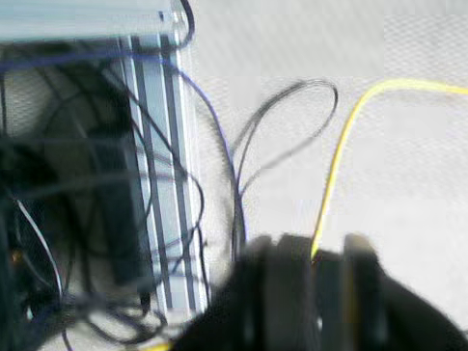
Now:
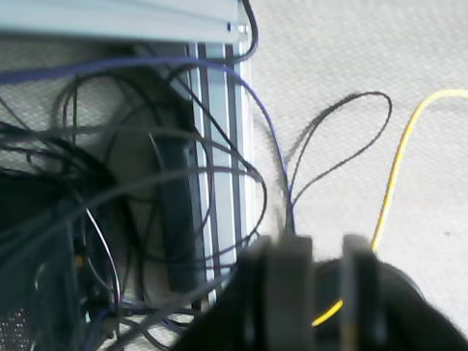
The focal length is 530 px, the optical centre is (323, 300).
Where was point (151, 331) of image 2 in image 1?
[100, 325]
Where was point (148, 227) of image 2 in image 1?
[89, 221]
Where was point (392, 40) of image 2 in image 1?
[336, 27]
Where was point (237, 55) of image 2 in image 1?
[173, 44]
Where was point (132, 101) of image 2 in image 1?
[66, 91]
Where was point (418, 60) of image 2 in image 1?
[364, 47]
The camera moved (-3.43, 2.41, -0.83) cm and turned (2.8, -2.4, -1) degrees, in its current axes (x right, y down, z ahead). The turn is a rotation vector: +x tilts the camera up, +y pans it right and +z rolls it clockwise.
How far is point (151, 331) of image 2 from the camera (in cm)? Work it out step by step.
Same point in image 1: (100, 325)
Lens distortion: small
With the camera's turn undone = (100, 325) rotated by (-2.8, 2.4, 1) degrees = (124, 347)
Disparity in x = 124 - 151 = -27 px
Pixels from centre = 124 - 323 = -199 px
Depth = (focal length * move right - pixels from centre * move ahead) / disparity = (530 * (-3.43) - (-199) * (-0.83)) / (-27) = (-1817.9 - 165.17) / (-27) = -1983.07 / (-27) = 73.4 cm
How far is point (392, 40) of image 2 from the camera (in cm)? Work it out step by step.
Same point in image 1: (336, 27)
Lens distortion: small
With the camera's turn undone = (336, 27) rotated by (-2.8, 2.4, 1) degrees = (362, 59)
Disparity in x = 362 - 392 = -30 px
Pixels from centre = 362 - 323 = 39 px
Depth = (focal length * move right - pixels from centre * move ahead) / disparity = (530 * (-3.43) - 39 * (-0.83)) / (-30) = (-1817.9 - (-32.37)) / (-30) = -1785.53 / (-30) = 59.5 cm
